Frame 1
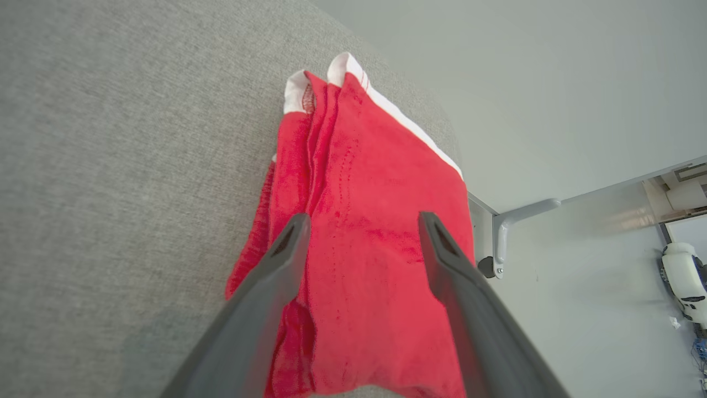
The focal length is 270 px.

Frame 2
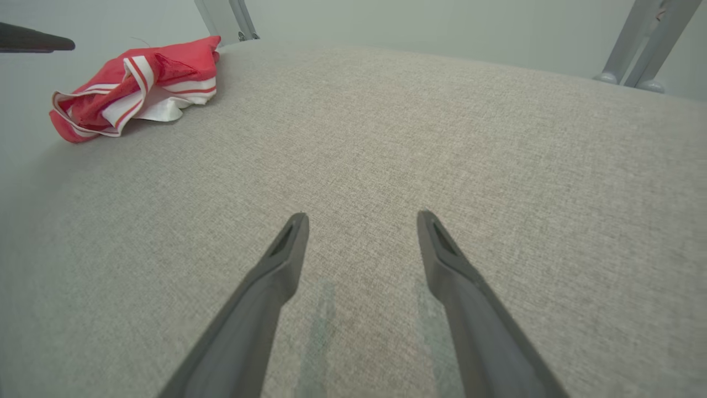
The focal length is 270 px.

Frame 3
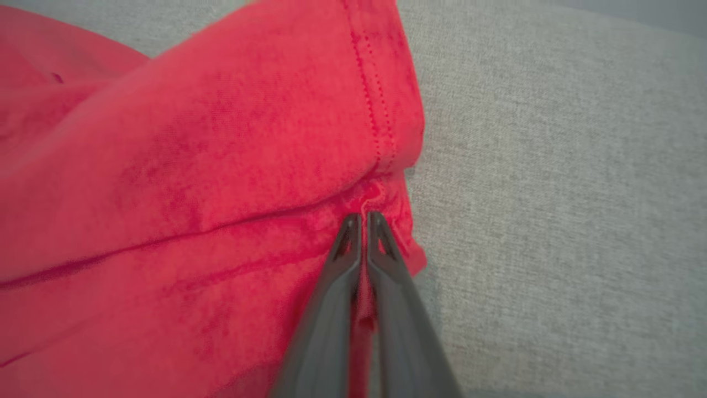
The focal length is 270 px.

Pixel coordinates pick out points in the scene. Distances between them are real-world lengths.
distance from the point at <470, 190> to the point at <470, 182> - 0.4 centimetres.
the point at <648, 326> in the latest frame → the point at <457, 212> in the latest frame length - 8.3 centimetres.
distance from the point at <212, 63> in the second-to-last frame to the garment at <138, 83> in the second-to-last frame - 7.6 centimetres.
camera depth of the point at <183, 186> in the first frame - 11.8 centimetres.
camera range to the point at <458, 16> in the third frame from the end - 42.5 centimetres.
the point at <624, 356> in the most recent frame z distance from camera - 9.4 centimetres.
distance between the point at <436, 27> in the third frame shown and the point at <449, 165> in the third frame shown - 8.9 centimetres.
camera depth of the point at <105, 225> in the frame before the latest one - 21.2 centimetres.
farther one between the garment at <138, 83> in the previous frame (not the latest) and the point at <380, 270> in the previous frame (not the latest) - The garment at <138, 83> in the previous frame (not the latest).
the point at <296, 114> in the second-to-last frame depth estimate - 25.5 centimetres.
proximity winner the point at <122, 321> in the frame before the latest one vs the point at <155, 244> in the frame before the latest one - The point at <122, 321> in the frame before the latest one.
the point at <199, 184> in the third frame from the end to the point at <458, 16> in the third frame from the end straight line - 47.7 centimetres.
